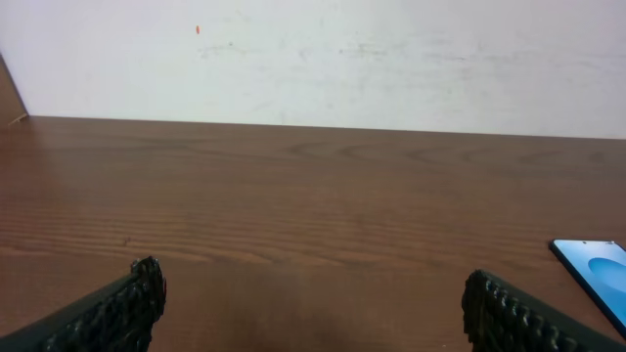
- Is the phone left or right of the robot hand? Reply in plain English.
- The side of the gripper that the phone is on is the right.
- 0.1 m forward along the gripper axis — would that still leave it short of the phone?
- Yes.
